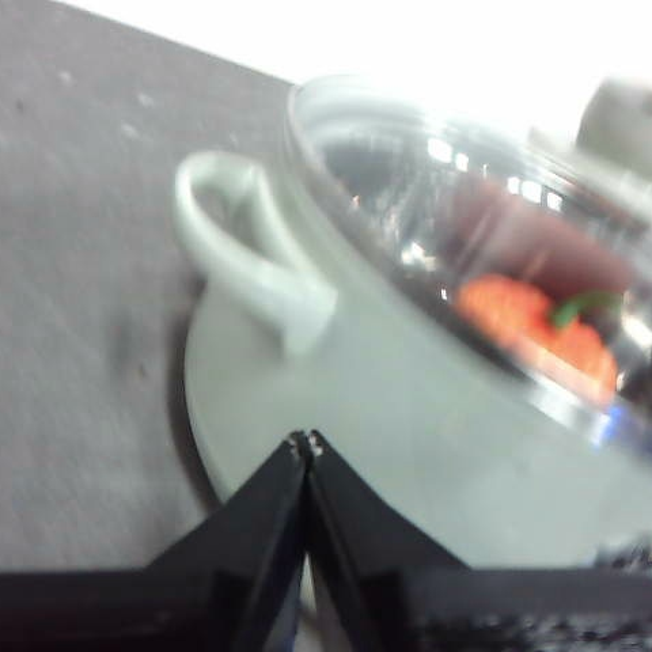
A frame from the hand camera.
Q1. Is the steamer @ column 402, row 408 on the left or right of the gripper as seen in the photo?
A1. right

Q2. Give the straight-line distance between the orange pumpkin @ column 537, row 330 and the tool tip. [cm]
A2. 21.6 centimetres

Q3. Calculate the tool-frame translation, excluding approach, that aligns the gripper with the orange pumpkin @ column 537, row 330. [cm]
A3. right by 11.7 centimetres, down by 4.0 centimetres

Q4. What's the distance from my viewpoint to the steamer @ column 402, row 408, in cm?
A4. 17.7 centimetres

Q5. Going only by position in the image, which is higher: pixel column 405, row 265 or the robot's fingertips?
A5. pixel column 405, row 265

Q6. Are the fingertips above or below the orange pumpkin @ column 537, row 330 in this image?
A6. below

